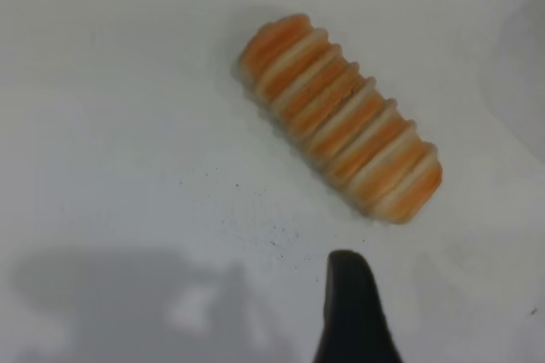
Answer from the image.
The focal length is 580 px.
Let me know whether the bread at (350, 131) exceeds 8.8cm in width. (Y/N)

N

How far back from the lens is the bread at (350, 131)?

31.4cm

